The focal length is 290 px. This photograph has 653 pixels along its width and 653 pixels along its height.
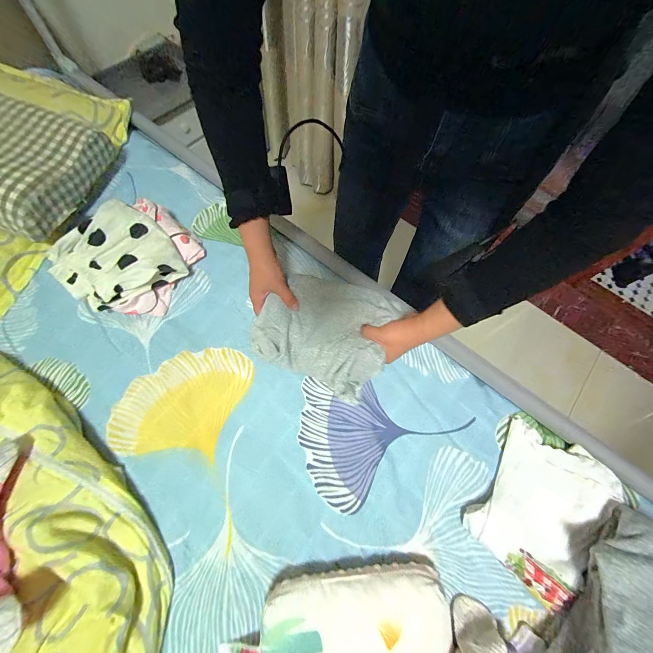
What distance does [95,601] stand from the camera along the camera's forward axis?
38.6 cm

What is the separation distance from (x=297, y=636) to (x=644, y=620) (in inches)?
16.03

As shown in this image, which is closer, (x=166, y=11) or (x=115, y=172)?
(x=115, y=172)

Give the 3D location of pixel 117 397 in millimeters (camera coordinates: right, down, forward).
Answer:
(-384, 132, 544)

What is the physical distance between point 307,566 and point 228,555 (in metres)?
0.129

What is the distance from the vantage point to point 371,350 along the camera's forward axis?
44.3 cm

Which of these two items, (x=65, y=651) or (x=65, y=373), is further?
(x=65, y=373)

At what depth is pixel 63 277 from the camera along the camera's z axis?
541mm

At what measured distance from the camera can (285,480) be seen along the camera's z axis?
0.502 meters

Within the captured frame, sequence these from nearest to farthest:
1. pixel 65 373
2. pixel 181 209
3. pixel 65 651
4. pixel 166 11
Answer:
pixel 65 651, pixel 65 373, pixel 181 209, pixel 166 11

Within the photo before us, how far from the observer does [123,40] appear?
1026 millimetres

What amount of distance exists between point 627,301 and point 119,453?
5.947 ft

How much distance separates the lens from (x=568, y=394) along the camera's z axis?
104.3 cm

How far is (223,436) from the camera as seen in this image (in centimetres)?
52.7

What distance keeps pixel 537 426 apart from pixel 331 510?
383 millimetres

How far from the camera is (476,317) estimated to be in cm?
37.9

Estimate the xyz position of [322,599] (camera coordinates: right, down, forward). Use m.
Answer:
(-0.005, 0.381, 0.405)

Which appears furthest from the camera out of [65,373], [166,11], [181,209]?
[166,11]

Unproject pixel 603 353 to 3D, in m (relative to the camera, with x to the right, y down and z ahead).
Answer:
(1.062, 0.107, 1.112)

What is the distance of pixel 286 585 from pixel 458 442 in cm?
34.3

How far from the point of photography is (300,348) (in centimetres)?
51.6

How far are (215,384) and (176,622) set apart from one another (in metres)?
0.352

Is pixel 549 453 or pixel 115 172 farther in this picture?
pixel 115 172
